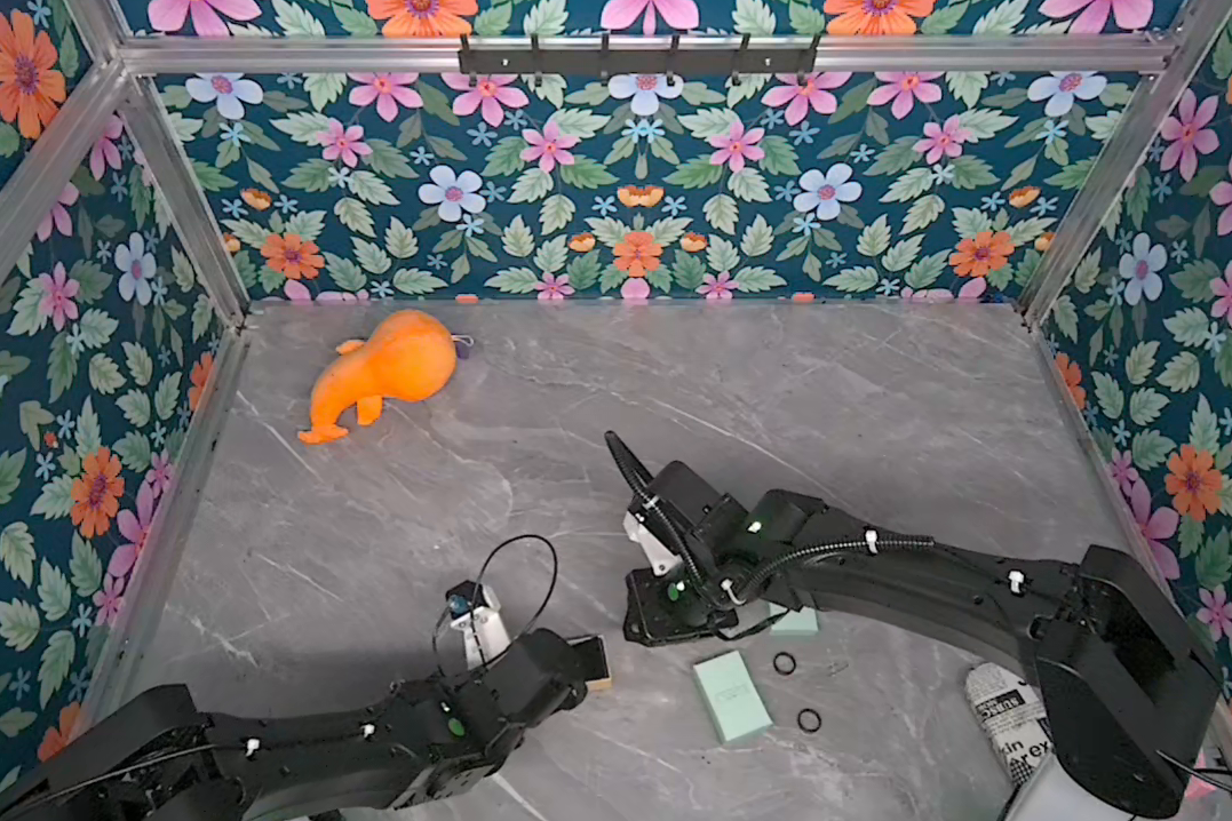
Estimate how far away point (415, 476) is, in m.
1.051
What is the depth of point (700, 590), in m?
0.710
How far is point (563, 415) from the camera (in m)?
1.111
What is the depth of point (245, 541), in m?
0.997
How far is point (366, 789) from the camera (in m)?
0.562
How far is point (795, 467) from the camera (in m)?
1.054
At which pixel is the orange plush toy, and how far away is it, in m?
(411, 356), 1.083 m
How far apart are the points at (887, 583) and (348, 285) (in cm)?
92.4
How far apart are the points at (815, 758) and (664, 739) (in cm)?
15.1
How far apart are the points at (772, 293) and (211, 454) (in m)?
0.810
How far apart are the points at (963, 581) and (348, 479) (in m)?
0.751
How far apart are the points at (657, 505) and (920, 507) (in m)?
0.494
